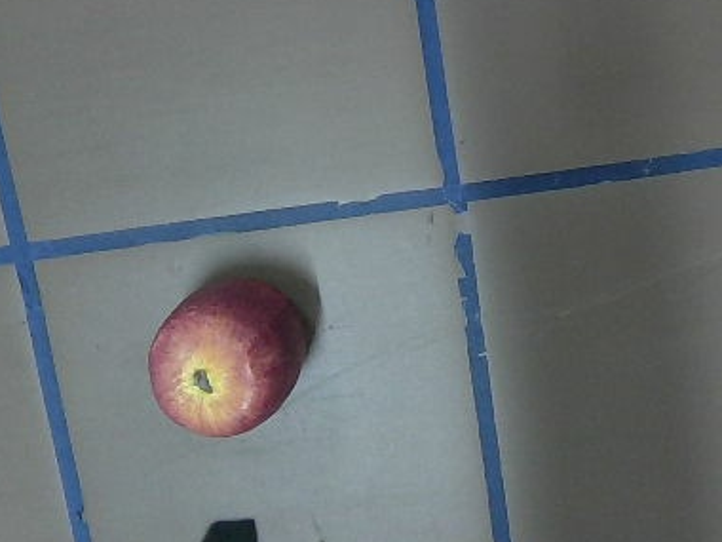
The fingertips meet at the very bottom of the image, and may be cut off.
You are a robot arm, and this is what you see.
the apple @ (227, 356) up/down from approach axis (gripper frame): 3.9 cm down
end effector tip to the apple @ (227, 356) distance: 29.1 cm
